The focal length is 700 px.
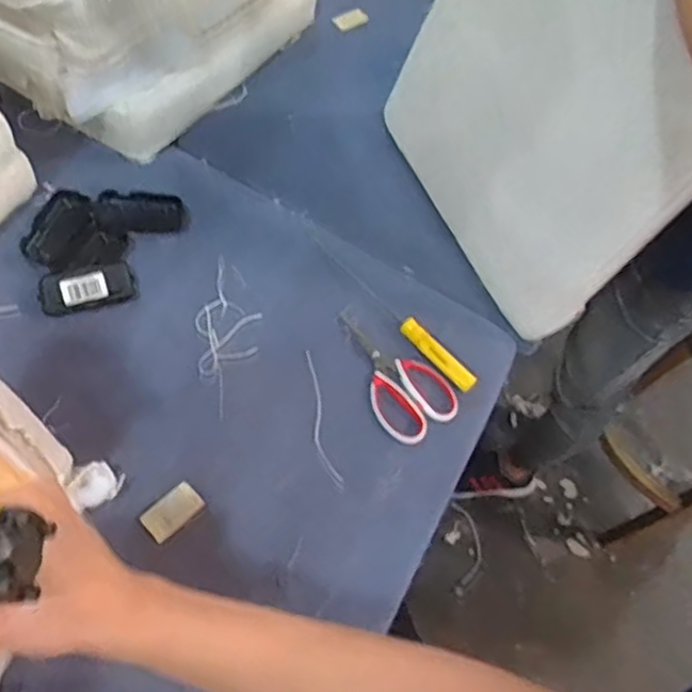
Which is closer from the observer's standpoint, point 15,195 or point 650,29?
point 650,29

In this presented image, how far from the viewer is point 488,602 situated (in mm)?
1565

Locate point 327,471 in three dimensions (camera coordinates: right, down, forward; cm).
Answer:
(-2.2, 14.3, 81.5)

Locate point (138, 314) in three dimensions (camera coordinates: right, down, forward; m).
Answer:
(-0.260, -0.041, 0.858)

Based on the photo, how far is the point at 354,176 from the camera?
1.028 metres

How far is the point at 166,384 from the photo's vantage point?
823mm

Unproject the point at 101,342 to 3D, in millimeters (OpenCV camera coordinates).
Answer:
(-290, -5, 815)

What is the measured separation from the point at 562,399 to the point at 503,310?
39.8cm

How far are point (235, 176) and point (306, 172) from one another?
0.349ft

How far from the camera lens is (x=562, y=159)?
0.805 m

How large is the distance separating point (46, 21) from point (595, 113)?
2.136 feet

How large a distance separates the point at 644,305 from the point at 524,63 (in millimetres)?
381

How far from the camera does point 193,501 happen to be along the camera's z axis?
30.27 inches

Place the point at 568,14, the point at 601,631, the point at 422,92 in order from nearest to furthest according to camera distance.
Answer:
1. the point at 568,14
2. the point at 422,92
3. the point at 601,631

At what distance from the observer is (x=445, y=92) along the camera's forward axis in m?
0.900

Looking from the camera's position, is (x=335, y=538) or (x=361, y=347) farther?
(x=361, y=347)

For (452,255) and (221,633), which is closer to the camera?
(221,633)

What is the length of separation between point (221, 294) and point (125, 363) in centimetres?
15.5

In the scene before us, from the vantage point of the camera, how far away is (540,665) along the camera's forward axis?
152.9 cm

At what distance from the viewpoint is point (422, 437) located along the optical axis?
844 mm

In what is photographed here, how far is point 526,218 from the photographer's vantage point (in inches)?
34.16

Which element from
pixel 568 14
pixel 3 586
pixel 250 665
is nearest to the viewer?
pixel 3 586

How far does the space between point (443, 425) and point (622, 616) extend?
0.997 meters
